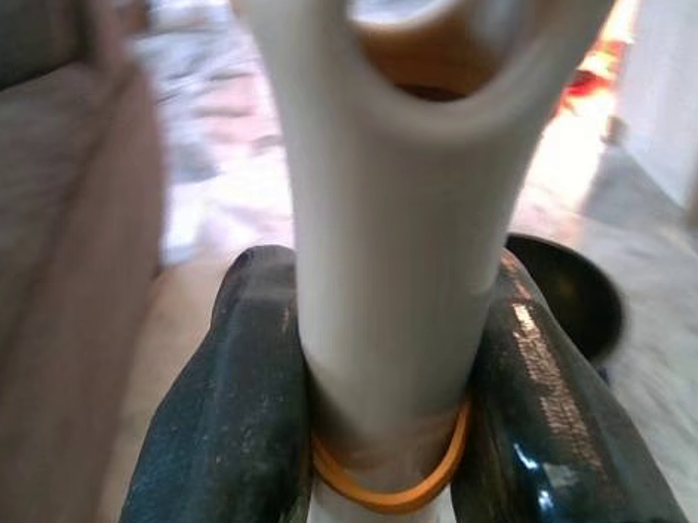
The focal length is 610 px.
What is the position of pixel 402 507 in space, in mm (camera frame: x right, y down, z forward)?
(6, 28, 71)

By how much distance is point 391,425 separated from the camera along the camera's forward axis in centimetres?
6.5

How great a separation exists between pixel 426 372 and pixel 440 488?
0.73 inches

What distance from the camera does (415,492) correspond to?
0.232ft

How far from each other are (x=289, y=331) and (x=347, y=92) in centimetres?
2.8

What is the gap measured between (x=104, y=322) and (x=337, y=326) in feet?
2.580

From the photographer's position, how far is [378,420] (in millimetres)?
65

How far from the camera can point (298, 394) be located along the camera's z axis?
0.062m

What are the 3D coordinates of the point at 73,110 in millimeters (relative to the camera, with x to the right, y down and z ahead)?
(-369, -202, 783)

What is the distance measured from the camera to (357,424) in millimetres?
65

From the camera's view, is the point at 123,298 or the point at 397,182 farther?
the point at 123,298

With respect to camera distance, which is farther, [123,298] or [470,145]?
[123,298]

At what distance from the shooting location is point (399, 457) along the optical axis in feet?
0.223

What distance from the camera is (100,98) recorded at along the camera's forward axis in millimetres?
834

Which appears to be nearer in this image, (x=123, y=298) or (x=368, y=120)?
(x=368, y=120)

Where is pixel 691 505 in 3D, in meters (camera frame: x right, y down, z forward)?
(0.454, 0.324, 0.830)

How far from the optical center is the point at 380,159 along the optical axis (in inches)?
2.23

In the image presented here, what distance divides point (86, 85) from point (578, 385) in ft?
2.935

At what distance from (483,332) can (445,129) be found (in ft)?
0.084

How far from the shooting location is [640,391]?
970 millimetres
